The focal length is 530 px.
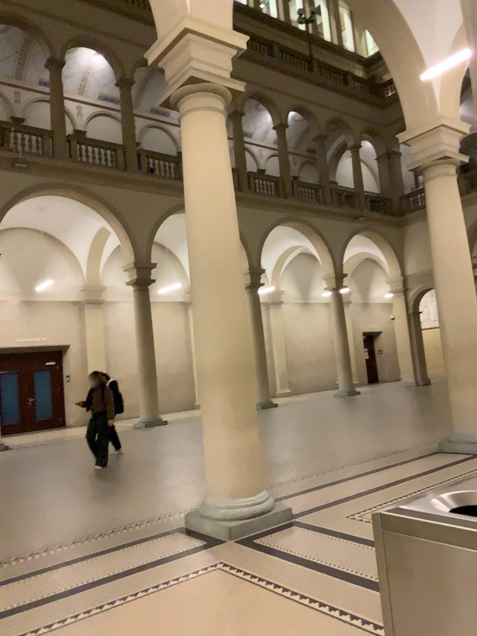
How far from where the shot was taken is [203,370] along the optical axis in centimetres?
486

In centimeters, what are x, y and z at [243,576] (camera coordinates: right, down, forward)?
(4, 181, 361)

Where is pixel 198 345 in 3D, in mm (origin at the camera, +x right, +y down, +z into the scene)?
(-357, 316, 4887)

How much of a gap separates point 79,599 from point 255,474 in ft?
6.12

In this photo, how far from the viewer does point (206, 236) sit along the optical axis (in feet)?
16.2

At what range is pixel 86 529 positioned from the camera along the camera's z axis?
188 inches

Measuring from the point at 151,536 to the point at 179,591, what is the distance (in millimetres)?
1151

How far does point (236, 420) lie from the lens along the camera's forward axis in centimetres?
477

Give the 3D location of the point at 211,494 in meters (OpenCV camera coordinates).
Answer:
(-0.24, 1.71, 4.93)

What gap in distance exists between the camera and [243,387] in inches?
189

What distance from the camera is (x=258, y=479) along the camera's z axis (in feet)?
16.0

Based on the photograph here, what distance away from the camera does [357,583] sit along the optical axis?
3338mm

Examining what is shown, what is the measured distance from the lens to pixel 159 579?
12.1 feet

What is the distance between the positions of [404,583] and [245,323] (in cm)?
361

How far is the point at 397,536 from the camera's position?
1405 mm
